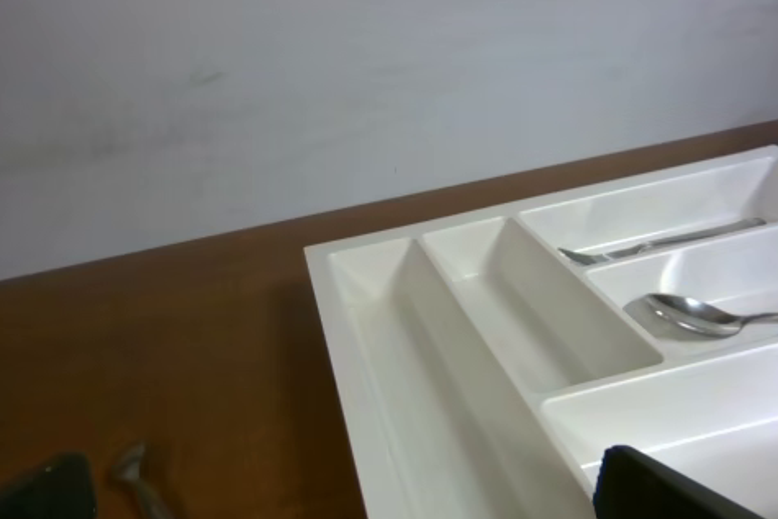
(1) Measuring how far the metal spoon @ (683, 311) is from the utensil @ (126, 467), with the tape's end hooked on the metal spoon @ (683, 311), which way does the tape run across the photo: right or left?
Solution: left
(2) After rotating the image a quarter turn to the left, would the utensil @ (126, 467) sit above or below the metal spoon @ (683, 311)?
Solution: below
